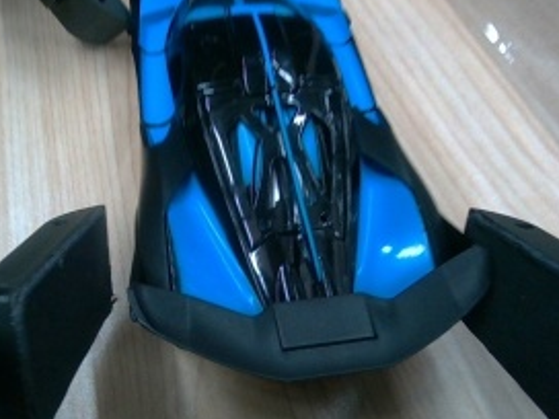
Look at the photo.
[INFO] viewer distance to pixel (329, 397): 10.4 cm
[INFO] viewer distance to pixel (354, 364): 7.7 cm
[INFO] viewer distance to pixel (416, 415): 10.5 cm
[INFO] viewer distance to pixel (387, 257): 9.3 cm
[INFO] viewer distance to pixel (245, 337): 7.6 cm
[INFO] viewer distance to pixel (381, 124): 11.3 cm
